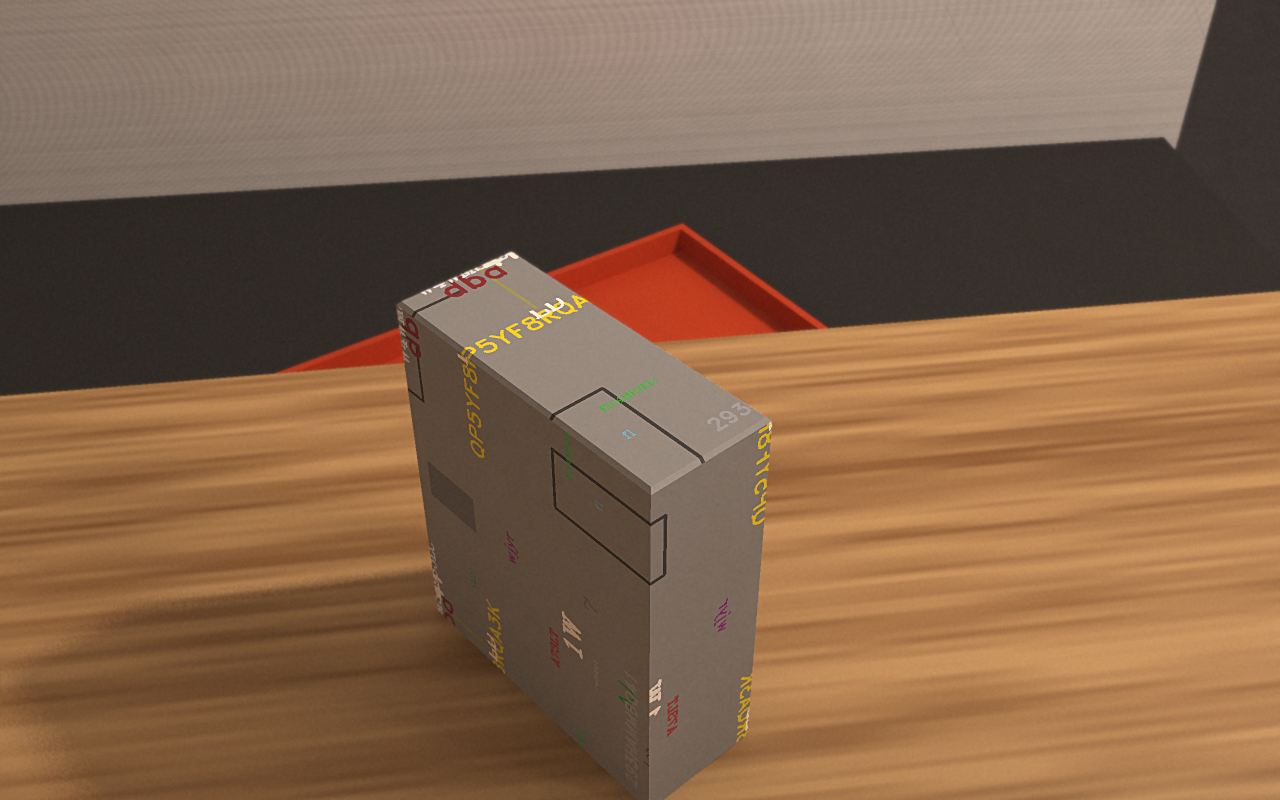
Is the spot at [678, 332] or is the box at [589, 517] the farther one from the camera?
spot at [678, 332]
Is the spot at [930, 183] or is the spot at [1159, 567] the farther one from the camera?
spot at [930, 183]
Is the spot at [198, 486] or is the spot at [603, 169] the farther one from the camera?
spot at [603, 169]
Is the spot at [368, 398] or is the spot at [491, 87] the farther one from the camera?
spot at [491, 87]
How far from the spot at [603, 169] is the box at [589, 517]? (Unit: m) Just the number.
0.768
